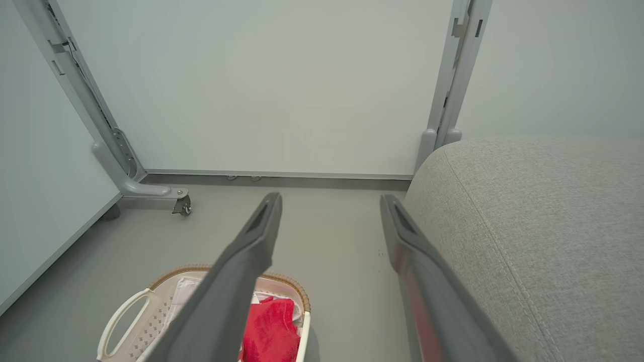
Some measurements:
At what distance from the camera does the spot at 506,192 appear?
29.7cm

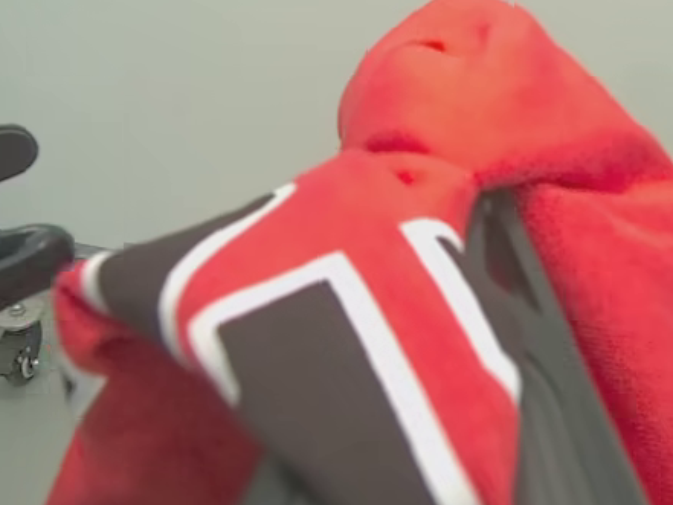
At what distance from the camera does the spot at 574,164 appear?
10.5cm

